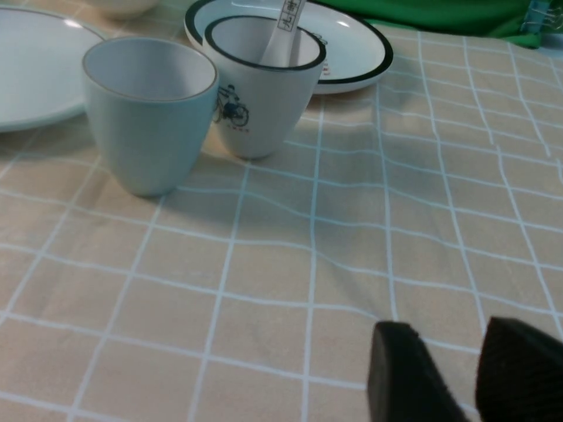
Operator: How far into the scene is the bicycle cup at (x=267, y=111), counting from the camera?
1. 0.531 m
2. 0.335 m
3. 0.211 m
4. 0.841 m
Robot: 2
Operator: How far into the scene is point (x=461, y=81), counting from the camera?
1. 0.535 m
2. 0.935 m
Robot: 1
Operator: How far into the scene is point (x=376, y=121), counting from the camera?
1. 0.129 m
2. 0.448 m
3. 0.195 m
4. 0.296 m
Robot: 2
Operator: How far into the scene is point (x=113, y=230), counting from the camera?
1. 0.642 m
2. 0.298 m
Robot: 2
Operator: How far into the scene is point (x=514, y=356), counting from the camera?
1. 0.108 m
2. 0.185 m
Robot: 1
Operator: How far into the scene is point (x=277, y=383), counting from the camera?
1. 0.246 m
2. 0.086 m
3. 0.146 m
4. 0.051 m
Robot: 1
